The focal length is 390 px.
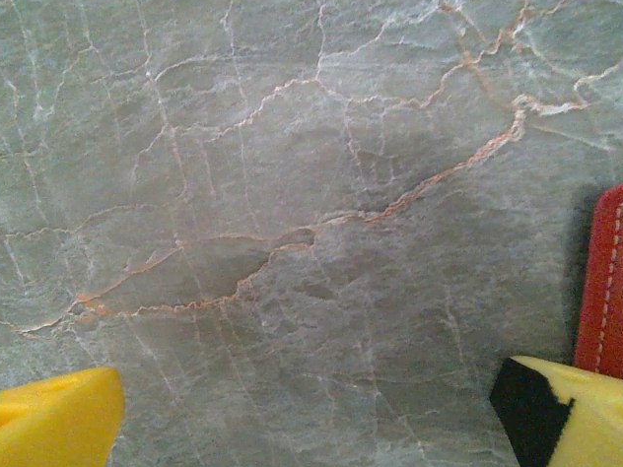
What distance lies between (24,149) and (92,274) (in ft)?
0.14

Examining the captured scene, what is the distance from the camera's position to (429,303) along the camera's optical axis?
0.09m

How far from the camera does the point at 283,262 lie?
0.326 ft

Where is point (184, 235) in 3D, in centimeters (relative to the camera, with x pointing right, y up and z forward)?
(-3.4, -0.1, 10.4)

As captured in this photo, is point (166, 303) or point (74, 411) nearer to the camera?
point (74, 411)

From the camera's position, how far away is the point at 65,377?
84 mm

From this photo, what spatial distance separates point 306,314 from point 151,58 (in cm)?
7.7

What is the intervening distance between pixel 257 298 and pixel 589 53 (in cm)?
9.3

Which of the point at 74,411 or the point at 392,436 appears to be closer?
the point at 74,411

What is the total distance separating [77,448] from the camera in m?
0.08

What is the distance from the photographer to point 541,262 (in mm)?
88

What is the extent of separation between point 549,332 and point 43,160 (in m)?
0.14

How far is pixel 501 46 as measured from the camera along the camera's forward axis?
84mm

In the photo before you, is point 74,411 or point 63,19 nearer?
point 74,411

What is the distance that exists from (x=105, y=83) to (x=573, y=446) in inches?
5.24

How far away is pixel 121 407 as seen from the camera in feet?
0.31

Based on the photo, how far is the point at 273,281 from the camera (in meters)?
0.10

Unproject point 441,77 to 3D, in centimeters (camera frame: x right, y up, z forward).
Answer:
(2.9, 3.5, 8.7)

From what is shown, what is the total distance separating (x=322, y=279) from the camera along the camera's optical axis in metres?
0.10

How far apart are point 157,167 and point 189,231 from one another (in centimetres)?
1.9

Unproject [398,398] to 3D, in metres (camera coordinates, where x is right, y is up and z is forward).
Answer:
(0.022, -0.042, 0.099)
